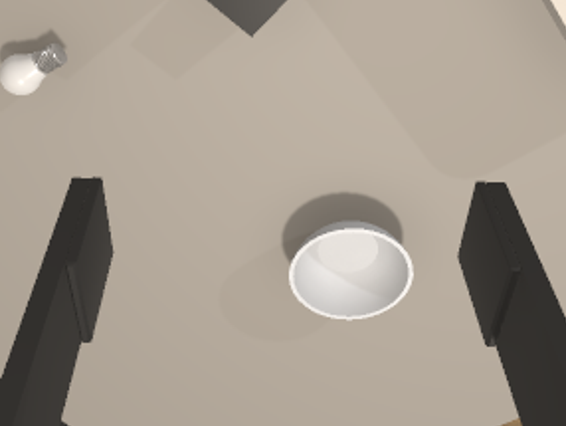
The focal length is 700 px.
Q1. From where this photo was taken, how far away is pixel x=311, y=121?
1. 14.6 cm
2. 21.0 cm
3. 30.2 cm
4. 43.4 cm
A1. 4

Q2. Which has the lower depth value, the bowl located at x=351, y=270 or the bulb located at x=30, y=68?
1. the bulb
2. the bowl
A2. 1

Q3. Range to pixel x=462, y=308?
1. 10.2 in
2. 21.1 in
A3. 2

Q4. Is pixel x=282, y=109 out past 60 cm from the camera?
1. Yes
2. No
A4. 2

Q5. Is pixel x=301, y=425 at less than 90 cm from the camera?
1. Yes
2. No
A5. 1

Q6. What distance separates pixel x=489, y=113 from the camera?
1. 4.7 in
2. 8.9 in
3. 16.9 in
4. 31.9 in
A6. 3

